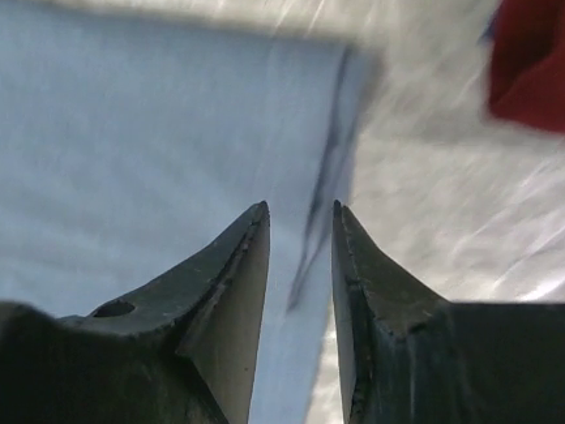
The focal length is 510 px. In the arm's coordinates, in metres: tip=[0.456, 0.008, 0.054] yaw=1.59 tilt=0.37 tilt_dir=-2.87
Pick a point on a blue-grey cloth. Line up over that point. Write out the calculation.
Blue-grey cloth: at (76, 149)
Where the gripper would land: (314, 150)
Gap right in the image ≈ -0.090 m
Gap up in the image ≈ -0.003 m
Image right, in the arm's axes = (cos(yaw), sin(yaw)) = (cos(1.59), sin(1.59)) = (-0.019, 1.000)
Image up, in the arm's axes = (-sin(yaw), cos(yaw)) = (-1.000, -0.019)
Move = gap right * image right + gap up * image up = -0.090 * (-0.019, 1.000) + (-0.003) * (-1.000, -0.019) = (0.005, -0.090) m
Goal = tip + move = (0.456, 0.008) + (0.005, -0.090) = (0.461, -0.082) m
Distance to move = sqrt(0.005^2 + (-0.090)^2) = 0.090 m
Already lined up (within 0.02 m)? 0.090 >= 0.02, so no
